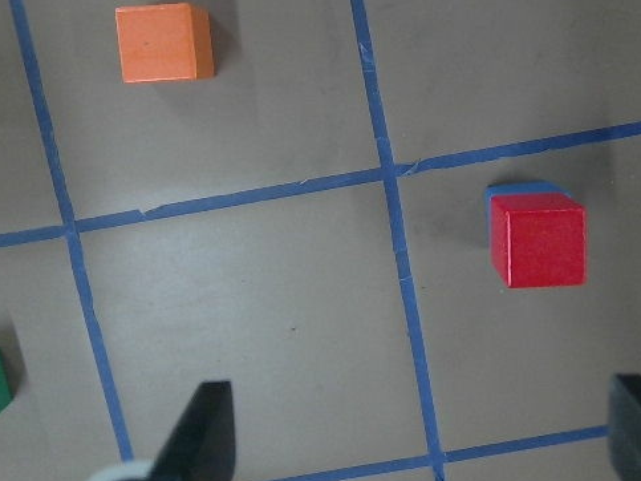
Question: What is the depth value of the red block?
Answer: 376 mm.

Question: What's the minimum gripper opening that fits around the red block?
Answer: 64 mm.

